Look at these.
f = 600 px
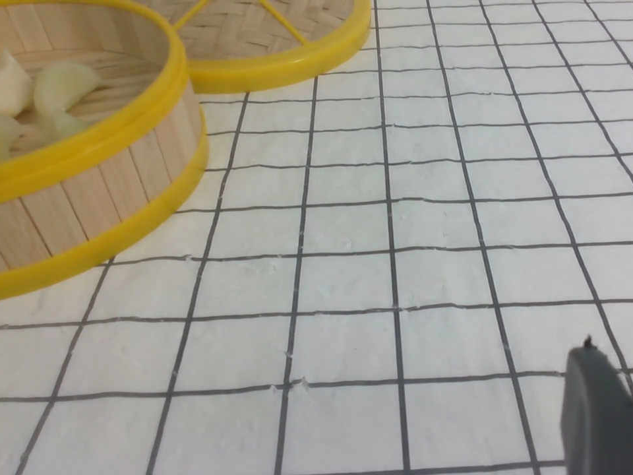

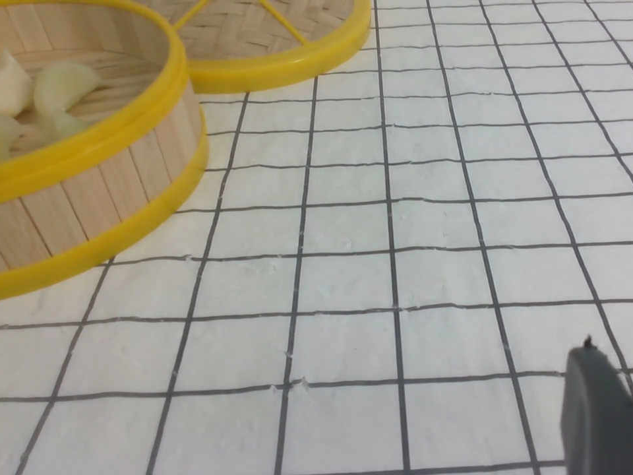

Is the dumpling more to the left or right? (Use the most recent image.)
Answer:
left
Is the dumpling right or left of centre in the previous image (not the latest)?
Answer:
left
